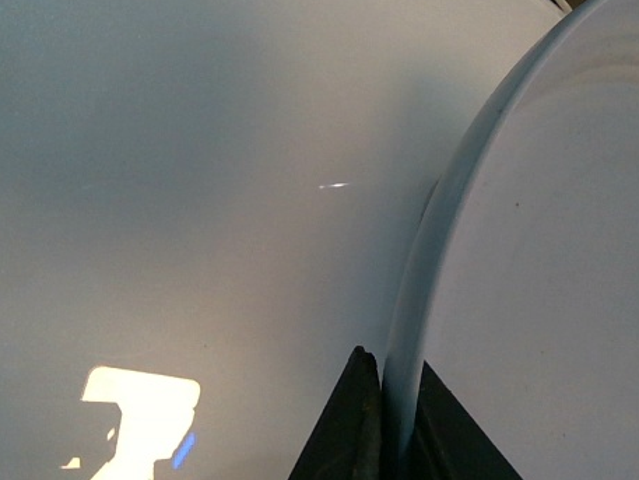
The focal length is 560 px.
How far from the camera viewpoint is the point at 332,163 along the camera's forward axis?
1.391ft

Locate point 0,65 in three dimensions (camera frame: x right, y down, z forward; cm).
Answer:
(-17.5, -9.6, 31.0)

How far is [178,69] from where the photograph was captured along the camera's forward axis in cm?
36.4

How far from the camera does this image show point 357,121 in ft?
1.434

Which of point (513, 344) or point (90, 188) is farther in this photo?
point (90, 188)

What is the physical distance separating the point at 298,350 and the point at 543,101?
30.6cm

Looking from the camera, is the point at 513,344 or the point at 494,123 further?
the point at 513,344

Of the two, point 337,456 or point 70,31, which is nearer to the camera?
point 337,456

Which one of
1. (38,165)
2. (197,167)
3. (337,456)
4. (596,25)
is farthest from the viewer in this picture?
(197,167)

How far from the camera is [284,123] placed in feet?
1.323

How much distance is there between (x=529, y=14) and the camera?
21.82 inches

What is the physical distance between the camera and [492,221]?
0.123m

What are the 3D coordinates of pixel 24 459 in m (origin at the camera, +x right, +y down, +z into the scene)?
(-0.163, 0.121, 0.308)

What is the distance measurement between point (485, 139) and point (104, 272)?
292 millimetres

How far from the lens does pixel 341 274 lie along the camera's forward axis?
42.6 centimetres

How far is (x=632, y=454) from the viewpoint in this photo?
0.153 m

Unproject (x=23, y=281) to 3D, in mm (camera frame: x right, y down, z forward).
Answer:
(-164, 23, 312)

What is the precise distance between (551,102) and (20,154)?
28.8 centimetres

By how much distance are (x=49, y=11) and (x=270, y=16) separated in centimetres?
14.5

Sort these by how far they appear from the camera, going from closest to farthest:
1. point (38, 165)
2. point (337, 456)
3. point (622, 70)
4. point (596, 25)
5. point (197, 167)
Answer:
point (337, 456) < point (596, 25) < point (622, 70) < point (38, 165) < point (197, 167)

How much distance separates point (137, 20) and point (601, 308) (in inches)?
12.59

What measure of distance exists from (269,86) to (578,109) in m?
0.293

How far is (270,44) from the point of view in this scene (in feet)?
1.310
